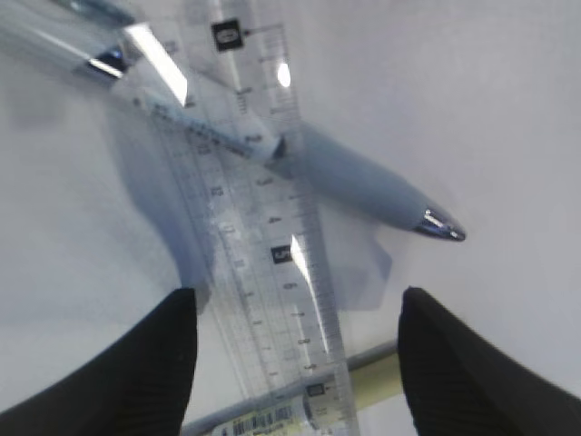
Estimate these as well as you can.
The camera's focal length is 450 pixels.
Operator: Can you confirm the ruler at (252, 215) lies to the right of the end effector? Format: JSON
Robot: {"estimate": false}
